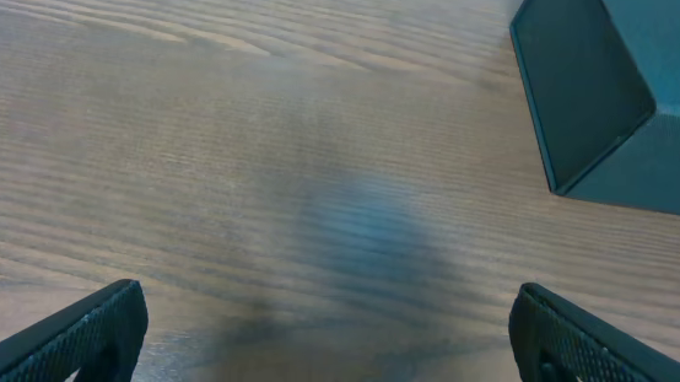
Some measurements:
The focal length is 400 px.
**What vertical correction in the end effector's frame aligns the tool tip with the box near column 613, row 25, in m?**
Shift 0.043 m up.

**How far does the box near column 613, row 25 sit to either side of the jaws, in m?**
Approximately 0.164 m to the right.

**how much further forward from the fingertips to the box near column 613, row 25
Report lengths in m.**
About 0.165 m along the axis.

